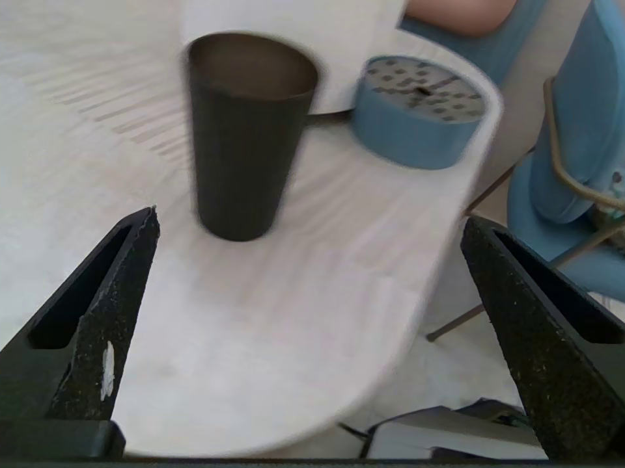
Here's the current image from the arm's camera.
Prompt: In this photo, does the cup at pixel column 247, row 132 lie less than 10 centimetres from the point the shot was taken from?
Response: no

